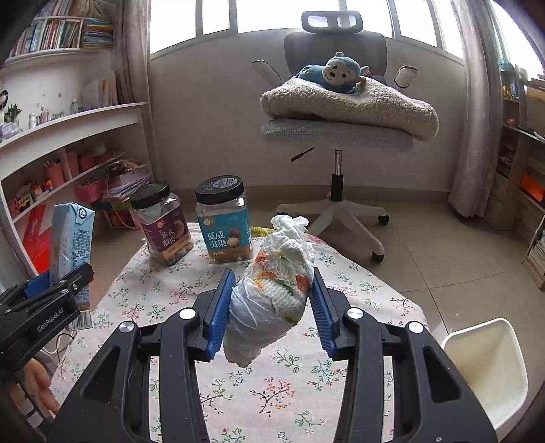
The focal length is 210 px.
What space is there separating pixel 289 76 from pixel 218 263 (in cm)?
86.2

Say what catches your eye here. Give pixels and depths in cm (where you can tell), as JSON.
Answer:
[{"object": "white bin", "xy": [487, 361]}, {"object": "crumpled white tissue wad", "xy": [273, 290], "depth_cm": 10.2}, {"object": "office chair", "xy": [341, 130], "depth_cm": 51.1}]

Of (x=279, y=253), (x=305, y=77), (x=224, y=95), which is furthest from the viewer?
(x=224, y=95)

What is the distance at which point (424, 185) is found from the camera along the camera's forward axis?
112.2 centimetres

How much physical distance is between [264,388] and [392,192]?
1.303 metres

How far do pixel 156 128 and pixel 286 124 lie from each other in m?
1.023

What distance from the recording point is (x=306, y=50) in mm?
756

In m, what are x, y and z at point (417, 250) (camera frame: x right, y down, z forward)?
(0.647, 0.126, 0.774)

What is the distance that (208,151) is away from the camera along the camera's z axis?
1.198 m

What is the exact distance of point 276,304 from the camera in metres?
0.097

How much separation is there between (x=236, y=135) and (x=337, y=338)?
1.230 metres

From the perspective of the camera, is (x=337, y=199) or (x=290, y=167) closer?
(x=337, y=199)

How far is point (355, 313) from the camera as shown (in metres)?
0.075

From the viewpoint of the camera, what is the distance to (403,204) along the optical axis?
1153 millimetres

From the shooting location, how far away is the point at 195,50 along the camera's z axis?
87.3cm

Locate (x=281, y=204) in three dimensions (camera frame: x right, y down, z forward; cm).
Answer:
(4.6, -8.8, 104.2)

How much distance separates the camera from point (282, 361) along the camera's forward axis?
0.239 metres

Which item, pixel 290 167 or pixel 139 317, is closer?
pixel 139 317
